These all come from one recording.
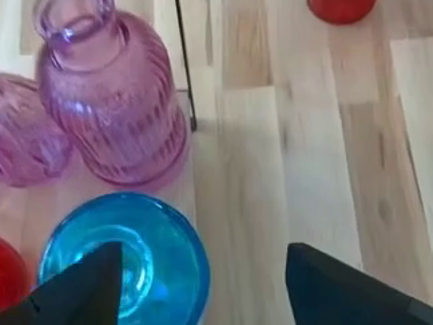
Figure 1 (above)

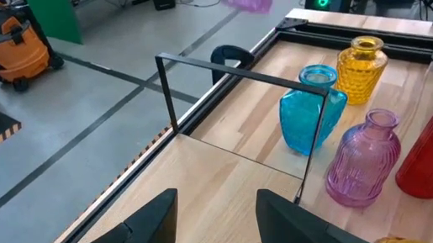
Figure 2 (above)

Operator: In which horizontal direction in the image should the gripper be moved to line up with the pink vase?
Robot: right
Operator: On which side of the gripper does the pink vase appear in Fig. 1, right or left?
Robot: left
